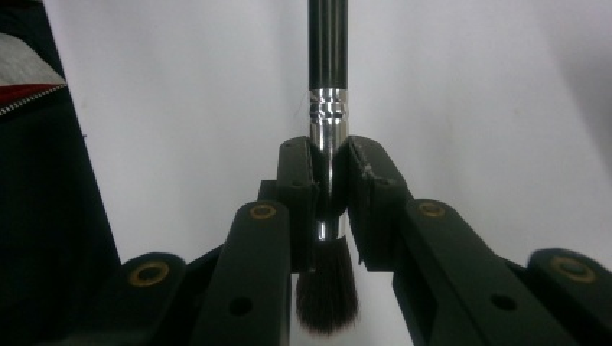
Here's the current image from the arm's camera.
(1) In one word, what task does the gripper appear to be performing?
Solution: Grasping
(2) Please report the distance between the lens and the makeup-type brush seen at column 328, row 108.
Solution: It's roughly 9 cm from the lens.
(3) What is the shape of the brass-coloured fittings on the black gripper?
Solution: The brass-coloured fittings are round and ring-shaped.
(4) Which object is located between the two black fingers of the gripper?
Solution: A brush with a black handle and a silver metal collar is between the fingers.
